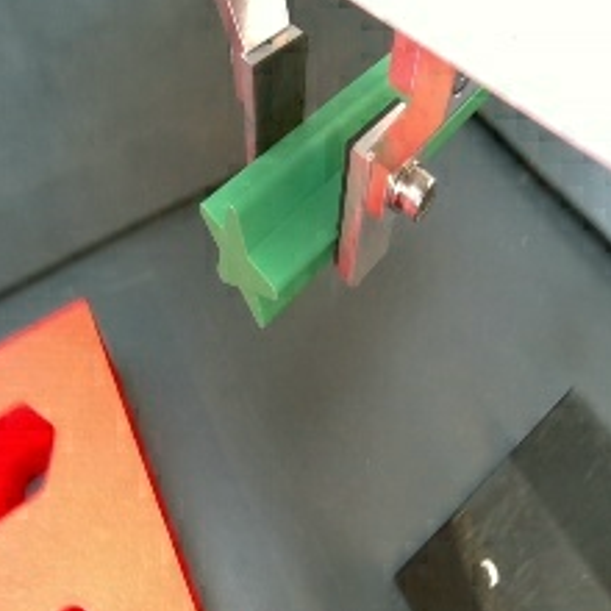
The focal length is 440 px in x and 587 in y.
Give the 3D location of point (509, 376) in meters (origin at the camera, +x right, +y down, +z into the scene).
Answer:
(0.117, 0.031, 0.255)

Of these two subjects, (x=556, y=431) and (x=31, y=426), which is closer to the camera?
(x=31, y=426)

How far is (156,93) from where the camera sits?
10.50 inches

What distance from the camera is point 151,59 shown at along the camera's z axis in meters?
0.263

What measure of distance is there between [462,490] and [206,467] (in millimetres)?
129

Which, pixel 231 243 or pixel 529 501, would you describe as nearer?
pixel 231 243

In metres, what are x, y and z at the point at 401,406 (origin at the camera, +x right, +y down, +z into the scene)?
(0.052, 0.042, 0.240)

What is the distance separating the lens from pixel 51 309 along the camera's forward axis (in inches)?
9.72

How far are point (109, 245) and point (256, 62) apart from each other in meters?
0.178

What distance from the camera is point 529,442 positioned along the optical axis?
0.220 meters

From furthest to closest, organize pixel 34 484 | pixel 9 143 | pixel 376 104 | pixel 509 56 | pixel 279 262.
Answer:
pixel 9 143
pixel 34 484
pixel 376 104
pixel 279 262
pixel 509 56

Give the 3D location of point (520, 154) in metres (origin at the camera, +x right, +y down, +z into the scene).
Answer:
(0.162, -0.086, 0.332)

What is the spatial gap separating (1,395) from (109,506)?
61 mm

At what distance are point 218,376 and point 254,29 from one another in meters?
0.145

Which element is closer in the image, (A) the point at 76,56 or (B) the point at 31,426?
(B) the point at 31,426

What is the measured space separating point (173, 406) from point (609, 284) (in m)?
0.282

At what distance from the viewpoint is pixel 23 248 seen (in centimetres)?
24.5

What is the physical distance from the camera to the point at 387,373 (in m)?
0.248

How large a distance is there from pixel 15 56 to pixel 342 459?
0.243 m

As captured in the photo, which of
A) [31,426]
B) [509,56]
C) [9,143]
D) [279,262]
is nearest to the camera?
[509,56]

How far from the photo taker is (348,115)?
0.487ft

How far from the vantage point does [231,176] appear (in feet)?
0.972

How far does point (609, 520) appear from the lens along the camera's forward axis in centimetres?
20.1
